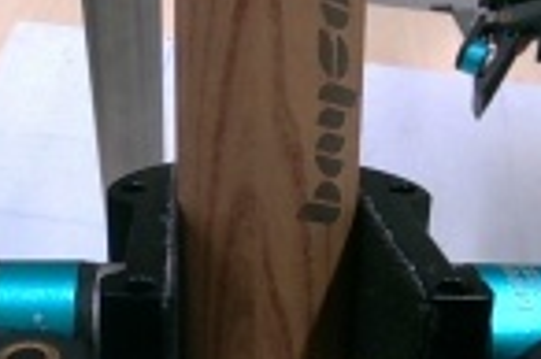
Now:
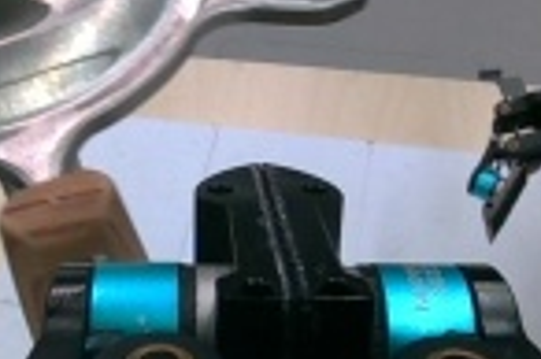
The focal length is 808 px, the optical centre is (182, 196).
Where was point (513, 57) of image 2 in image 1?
hidden
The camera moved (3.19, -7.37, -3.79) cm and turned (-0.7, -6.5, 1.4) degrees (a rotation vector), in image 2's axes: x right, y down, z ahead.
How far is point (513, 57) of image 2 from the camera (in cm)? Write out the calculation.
Same point in image 1: hidden, so can't triangulate
Estimated depth ≈ 159.3 cm
